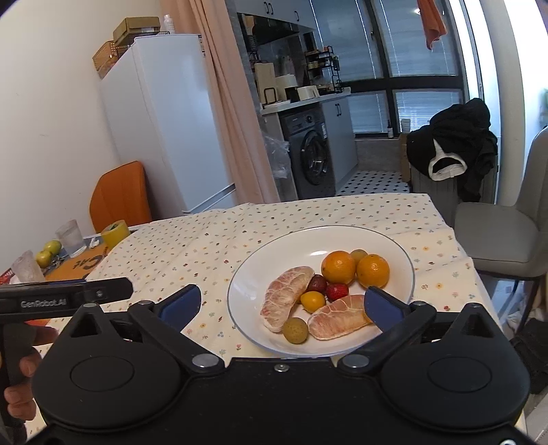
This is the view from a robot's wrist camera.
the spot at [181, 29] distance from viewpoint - 1.00 metres
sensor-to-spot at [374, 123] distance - 2.51 metres
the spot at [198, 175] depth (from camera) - 1.15 metres
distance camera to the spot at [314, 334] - 0.23 metres
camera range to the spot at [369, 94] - 2.37 metres
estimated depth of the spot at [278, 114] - 1.57 metres
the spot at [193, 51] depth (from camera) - 1.00 metres
